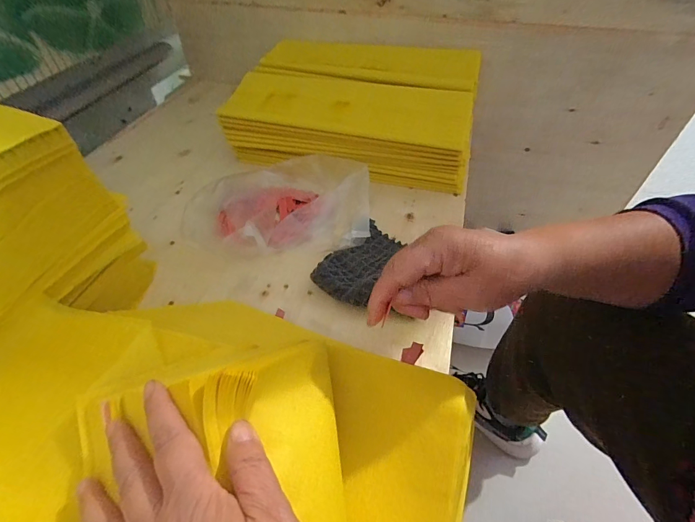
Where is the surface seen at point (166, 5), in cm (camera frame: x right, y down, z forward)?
(-37.2, -52.5, 72.0)

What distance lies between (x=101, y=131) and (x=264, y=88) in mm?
411

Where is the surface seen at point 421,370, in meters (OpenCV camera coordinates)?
(0.061, 0.089, 0.287)

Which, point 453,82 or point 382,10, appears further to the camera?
point 382,10

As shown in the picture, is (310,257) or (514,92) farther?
(514,92)

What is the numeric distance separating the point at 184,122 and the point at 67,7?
0.225m

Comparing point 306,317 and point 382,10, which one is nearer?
point 306,317

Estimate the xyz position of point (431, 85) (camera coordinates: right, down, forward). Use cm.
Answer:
(13.0, -27.2, 54.2)

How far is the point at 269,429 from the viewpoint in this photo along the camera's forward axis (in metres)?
0.208

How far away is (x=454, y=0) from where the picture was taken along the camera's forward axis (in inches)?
23.00

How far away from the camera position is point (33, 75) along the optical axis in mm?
513

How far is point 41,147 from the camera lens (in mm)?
265

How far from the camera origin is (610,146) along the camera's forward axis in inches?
26.78

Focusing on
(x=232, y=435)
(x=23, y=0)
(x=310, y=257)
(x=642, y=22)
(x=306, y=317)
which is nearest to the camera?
(x=232, y=435)

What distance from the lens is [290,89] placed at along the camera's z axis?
54.5cm

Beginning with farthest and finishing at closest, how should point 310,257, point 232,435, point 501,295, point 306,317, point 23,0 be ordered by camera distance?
point 23,0, point 310,257, point 306,317, point 501,295, point 232,435

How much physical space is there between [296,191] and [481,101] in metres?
0.427

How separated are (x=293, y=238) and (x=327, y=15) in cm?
49.3

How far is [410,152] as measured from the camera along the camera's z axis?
19.29 inches

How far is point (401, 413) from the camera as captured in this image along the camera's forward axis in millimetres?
269

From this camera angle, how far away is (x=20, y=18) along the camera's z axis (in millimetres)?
486

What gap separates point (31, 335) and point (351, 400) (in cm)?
25.9

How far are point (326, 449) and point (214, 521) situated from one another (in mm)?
87
